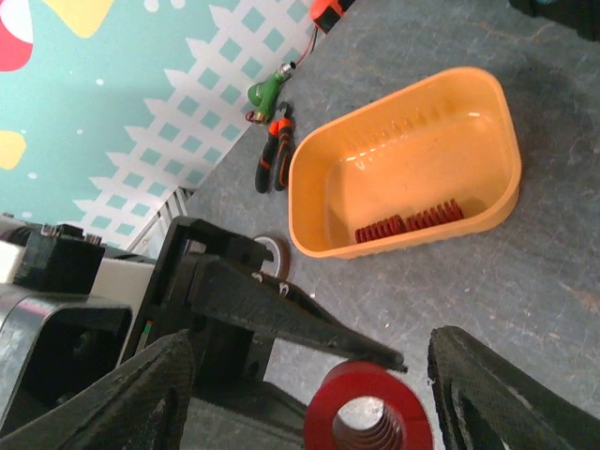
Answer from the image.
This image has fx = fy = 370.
fingertip-to-large red spring located at (446, 213) lateral offset - Right 142 millimeters
distance from camera to the large red spring located at (446, 213) - 359 millimeters
